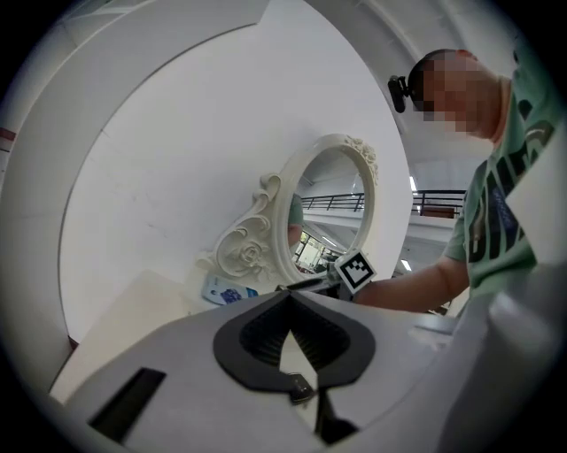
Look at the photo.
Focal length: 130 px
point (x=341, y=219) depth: 623 mm
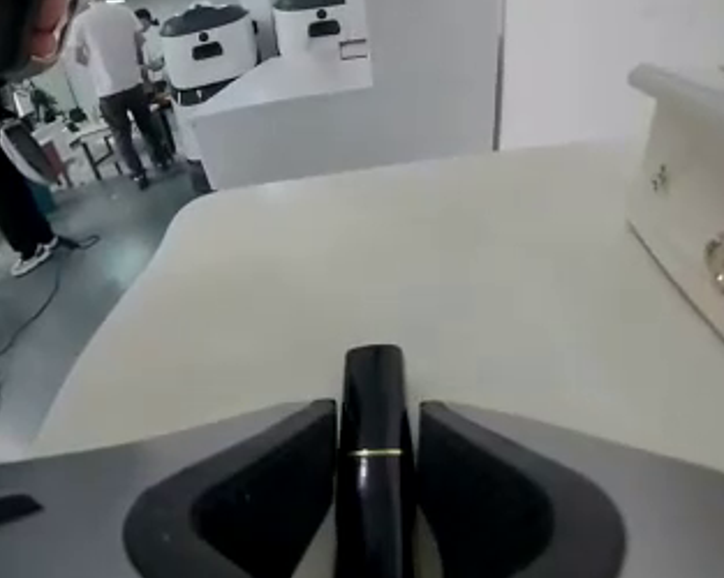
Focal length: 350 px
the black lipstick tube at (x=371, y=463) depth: 107 mm
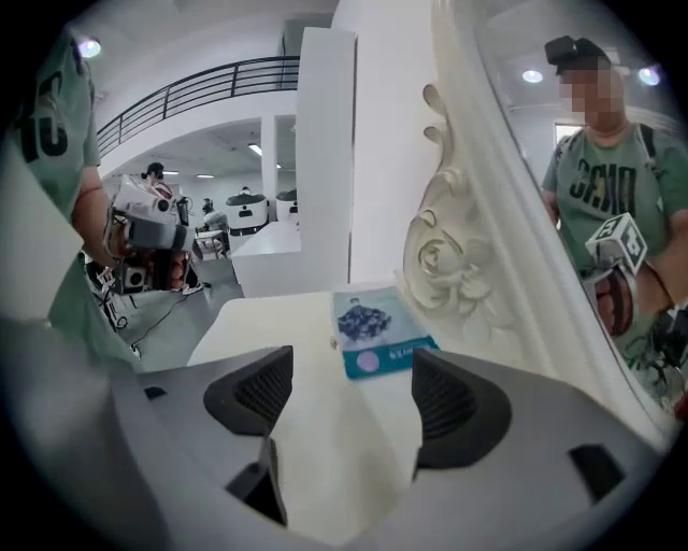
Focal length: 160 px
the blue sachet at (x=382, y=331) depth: 197 mm
